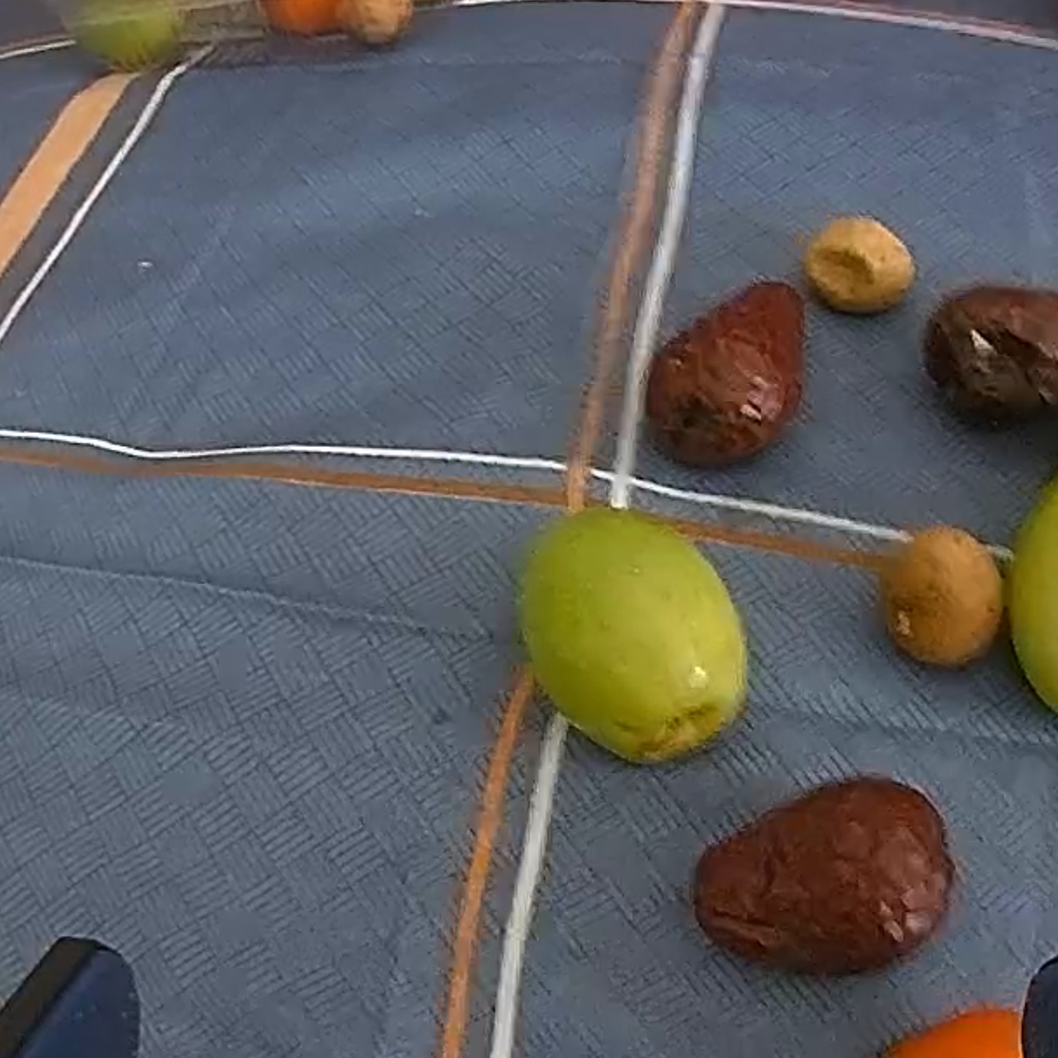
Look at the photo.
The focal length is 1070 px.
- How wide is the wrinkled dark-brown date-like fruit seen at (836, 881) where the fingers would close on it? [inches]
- 1.7 in
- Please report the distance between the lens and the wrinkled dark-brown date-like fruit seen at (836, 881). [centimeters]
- 16.4 cm
